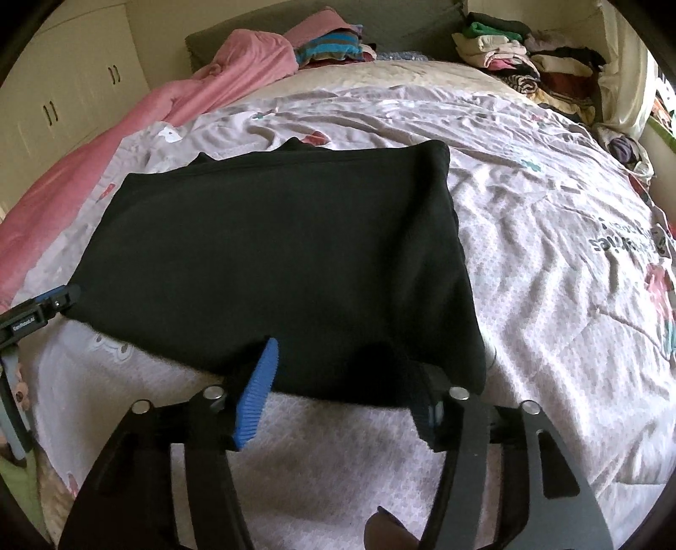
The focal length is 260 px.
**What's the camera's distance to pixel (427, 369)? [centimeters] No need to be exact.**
9 cm

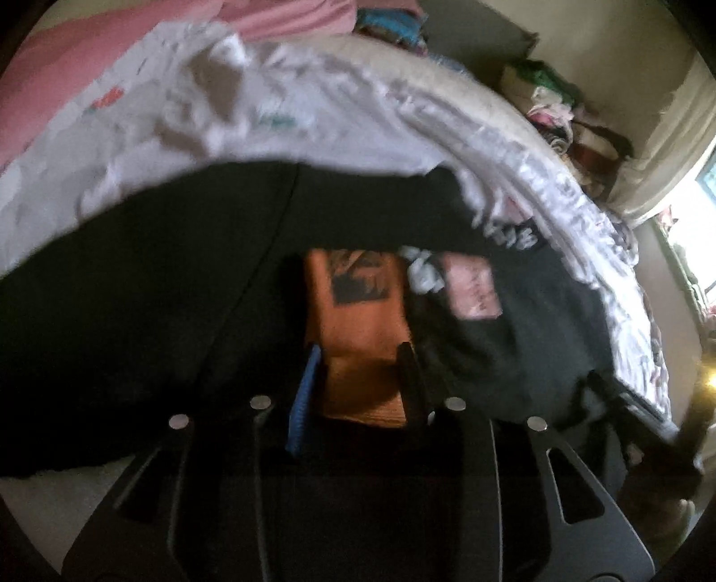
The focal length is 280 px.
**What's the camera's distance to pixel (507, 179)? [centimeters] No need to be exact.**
34 cm

